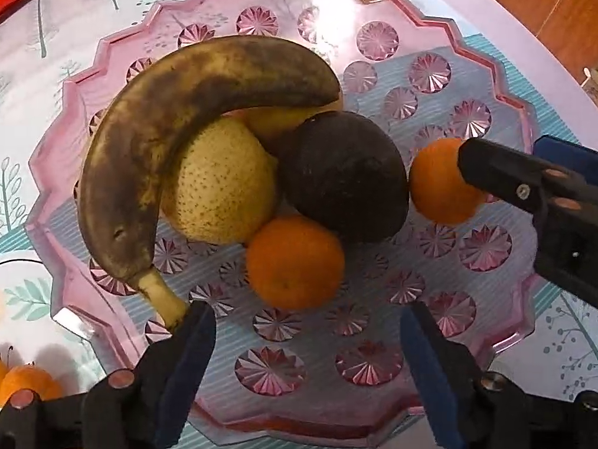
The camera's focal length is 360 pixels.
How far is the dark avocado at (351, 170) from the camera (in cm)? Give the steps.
Actual size: about 5.2 cm
Endpoints: (319, 223), (378, 127)
Size in pixels = sqrt((378 - 319)^2 + (223 - 127)^2) = 113 px
Distance from the camera = focal length * actual size / size in pixels = 360 * 5.2 / 113 = 16.6 cm
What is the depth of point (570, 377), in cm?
18.4
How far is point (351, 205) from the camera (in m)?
0.161
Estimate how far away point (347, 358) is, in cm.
14.8
